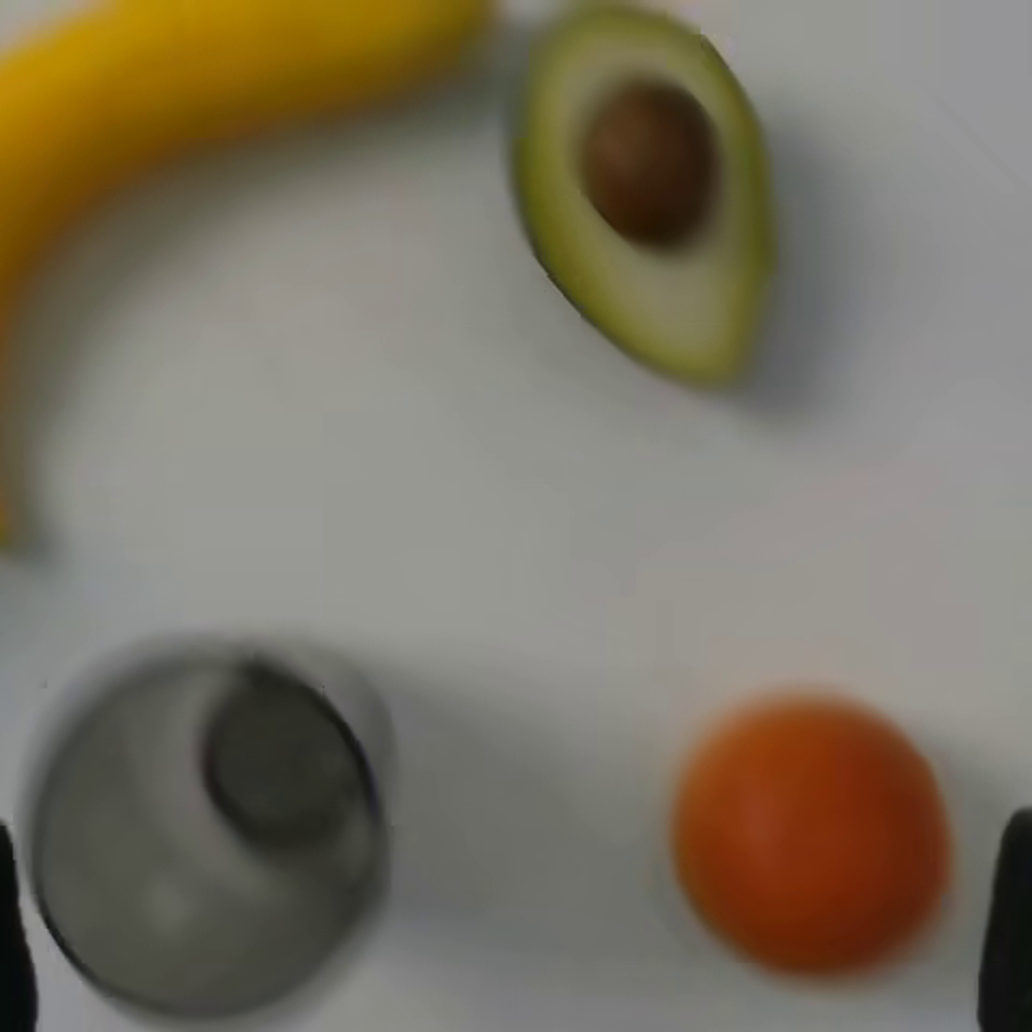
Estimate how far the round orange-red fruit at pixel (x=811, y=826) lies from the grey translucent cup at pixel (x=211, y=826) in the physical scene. 14.1cm
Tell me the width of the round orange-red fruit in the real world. 6.7cm
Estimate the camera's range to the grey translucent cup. 29.9cm
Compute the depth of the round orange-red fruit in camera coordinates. 31.4cm
